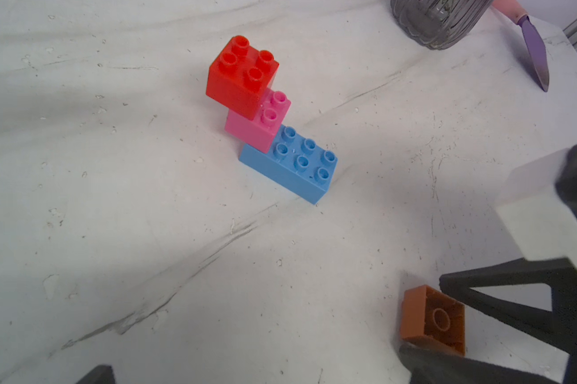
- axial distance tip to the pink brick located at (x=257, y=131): 4.9 in
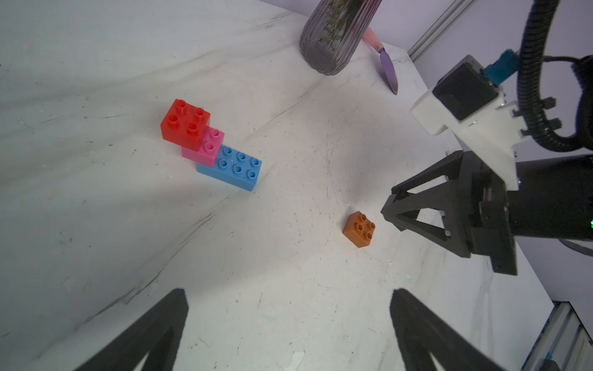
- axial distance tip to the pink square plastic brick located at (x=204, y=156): 5.1 in
